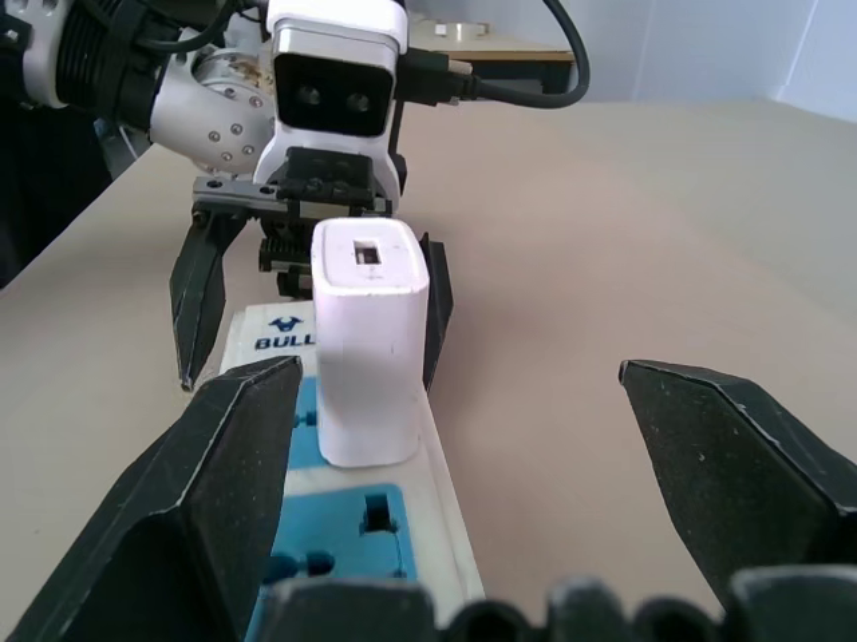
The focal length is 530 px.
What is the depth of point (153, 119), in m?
0.259
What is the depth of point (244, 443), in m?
0.072
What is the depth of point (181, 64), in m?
0.254
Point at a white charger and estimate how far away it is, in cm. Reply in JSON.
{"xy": [370, 273], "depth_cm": 12.4}
